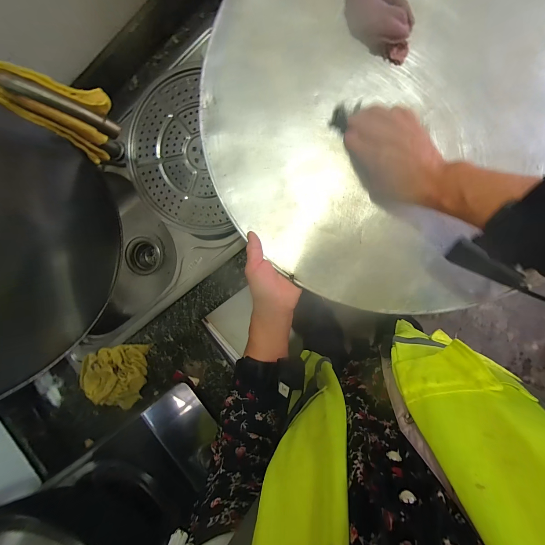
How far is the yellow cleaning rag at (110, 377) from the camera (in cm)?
57.6
